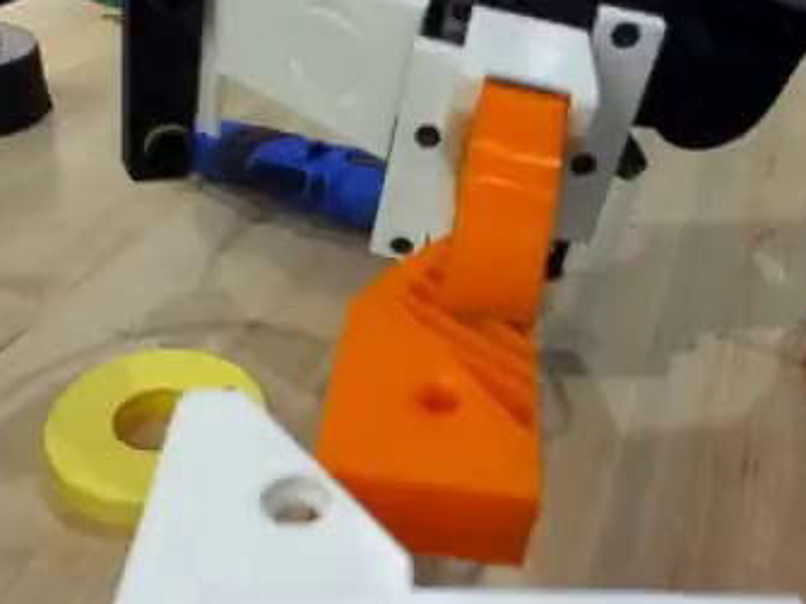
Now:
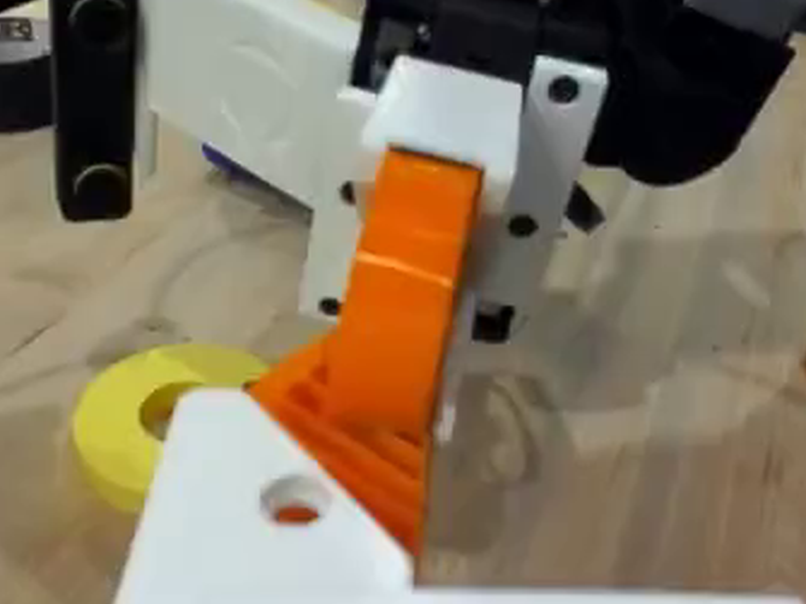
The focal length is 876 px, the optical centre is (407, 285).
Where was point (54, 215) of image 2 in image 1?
[25, 221]
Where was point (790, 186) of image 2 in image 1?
[763, 183]
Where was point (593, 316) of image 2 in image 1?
[570, 315]
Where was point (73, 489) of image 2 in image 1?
[47, 499]
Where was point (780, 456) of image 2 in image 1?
[757, 451]
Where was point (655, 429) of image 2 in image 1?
[633, 427]
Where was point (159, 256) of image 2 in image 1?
[133, 261]
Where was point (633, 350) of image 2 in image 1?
[611, 348]
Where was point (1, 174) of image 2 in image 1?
out of view
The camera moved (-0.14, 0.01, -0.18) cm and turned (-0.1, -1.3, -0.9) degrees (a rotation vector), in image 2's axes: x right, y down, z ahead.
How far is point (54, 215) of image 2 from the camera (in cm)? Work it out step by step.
Same point in image 1: (25, 221)
Lens distortion: small
With the camera's turn undone = (25, 221) rotated by (0.1, 1.3, 0.9) degrees = (49, 214)
Shift in x = 49 - 54 = -5 px, too small to triangulate
Depth by eye: about 50.5 cm
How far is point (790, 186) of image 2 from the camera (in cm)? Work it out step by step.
Same point in image 1: (763, 183)
Lens distortion: small
With the camera's turn undone = (763, 183) rotated by (0.1, 1.3, 0.9) degrees = (788, 186)
Shift in x = 788 - 790 = -2 px, too small to triangulate
Depth by eye: about 61.4 cm
